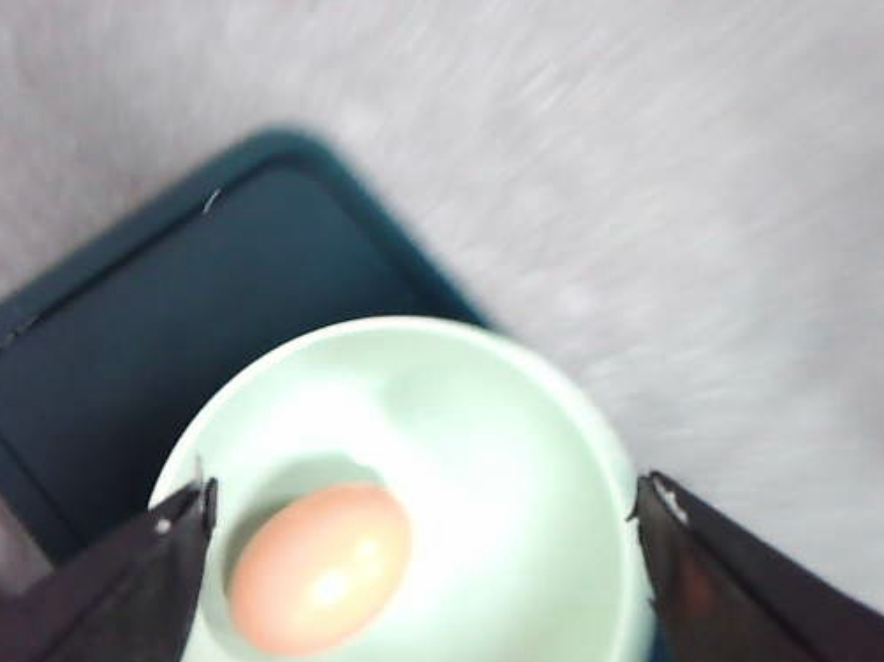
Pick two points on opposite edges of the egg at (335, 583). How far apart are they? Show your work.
True size ≈ 4.3 cm
Edges: (270, 518), (371, 619)
Apparent size = sqrt((371 - 270)^2 + (619 - 518)^2) = 143 px
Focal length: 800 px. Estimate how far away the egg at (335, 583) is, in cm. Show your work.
Depth = focal length * true size / apparent size = 800 * 4.3 / 143 = 24.1 cm
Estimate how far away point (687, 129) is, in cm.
34.1
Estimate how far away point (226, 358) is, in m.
0.286
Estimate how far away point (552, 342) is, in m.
0.305
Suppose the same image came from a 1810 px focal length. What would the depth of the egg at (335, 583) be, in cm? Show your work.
Depth = focal length * true size / apparent size = 1810 * 4.3 / 143 = 54.4 cm
